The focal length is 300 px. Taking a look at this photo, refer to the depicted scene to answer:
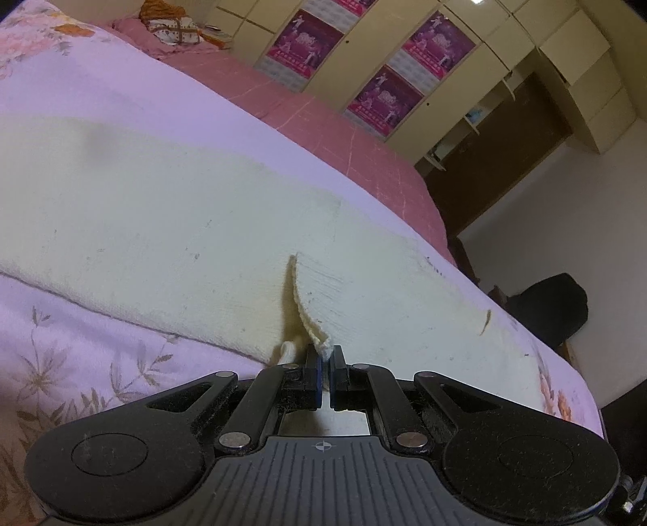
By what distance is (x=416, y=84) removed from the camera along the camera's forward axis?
1.753 meters

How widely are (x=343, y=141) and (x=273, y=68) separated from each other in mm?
1143

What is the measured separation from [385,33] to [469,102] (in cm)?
78.7

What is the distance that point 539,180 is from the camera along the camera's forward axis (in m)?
2.368

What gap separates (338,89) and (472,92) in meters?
0.993

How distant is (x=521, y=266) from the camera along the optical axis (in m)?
2.323

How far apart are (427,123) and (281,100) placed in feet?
4.214

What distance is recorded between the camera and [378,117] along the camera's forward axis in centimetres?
199.3

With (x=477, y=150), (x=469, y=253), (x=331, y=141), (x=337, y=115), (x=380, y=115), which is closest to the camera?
(x=331, y=141)

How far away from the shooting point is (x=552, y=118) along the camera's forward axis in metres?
1.946

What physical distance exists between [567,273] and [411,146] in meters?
1.577

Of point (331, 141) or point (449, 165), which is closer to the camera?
point (331, 141)

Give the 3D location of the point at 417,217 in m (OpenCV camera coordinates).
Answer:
(0.411, -0.282, 1.247)

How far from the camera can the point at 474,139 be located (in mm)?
2330

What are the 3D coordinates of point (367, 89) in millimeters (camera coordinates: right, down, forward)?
(330, -1377, 1843)

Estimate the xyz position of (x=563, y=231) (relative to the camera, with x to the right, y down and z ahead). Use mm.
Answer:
(2085, -439, 1982)

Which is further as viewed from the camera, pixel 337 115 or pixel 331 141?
pixel 337 115

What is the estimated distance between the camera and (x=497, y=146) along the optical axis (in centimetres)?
231.8

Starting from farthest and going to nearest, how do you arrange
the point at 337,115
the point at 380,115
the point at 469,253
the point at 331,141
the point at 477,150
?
the point at 469,253, the point at 477,150, the point at 380,115, the point at 337,115, the point at 331,141

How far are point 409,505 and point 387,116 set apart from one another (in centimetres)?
235.4

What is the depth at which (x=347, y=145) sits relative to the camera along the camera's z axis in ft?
4.147

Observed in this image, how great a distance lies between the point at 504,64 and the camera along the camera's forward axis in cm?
146.7
